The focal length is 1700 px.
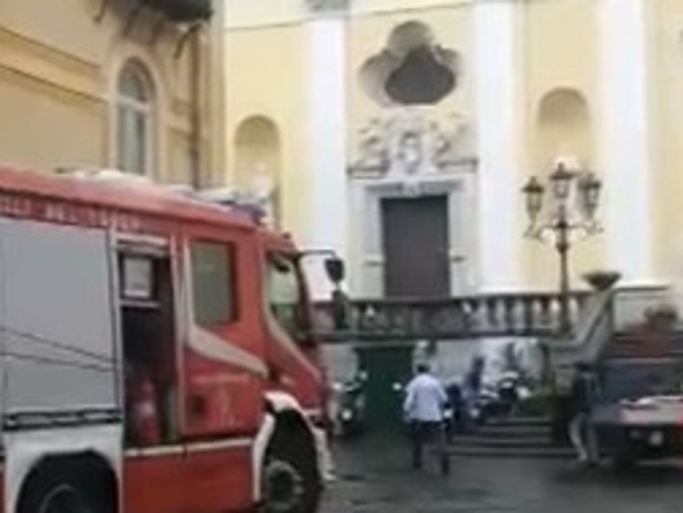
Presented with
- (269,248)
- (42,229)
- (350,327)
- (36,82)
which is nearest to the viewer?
(42,229)

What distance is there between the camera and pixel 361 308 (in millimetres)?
30970

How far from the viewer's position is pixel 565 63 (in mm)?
32602

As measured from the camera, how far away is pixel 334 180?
33.5 meters

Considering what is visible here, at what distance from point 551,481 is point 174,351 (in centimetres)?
950

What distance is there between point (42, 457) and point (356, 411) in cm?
1925

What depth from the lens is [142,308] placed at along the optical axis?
37.5 ft

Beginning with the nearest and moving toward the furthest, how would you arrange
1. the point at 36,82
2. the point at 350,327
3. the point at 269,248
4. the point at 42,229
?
the point at 42,229 → the point at 269,248 → the point at 36,82 → the point at 350,327

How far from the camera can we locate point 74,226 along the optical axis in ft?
34.8

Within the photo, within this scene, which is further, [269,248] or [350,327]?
[350,327]

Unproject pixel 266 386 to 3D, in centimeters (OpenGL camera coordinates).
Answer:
(-57, -100, -1298)

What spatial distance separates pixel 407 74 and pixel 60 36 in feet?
58.1

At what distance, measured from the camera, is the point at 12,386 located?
9.96m

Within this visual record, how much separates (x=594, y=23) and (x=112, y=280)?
74.8 ft

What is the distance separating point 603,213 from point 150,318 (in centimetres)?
2086

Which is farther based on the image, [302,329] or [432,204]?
[432,204]

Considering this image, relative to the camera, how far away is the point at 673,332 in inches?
1132

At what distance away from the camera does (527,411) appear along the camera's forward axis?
87.2ft

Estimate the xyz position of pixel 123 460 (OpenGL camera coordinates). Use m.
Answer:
(-1.42, -1.32, -11.02)

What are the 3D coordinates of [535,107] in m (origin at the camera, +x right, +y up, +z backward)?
(3.71, 2.86, -32.68)

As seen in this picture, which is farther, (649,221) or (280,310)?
(649,221)

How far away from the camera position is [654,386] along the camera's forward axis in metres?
23.7

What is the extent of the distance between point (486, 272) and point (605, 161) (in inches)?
119
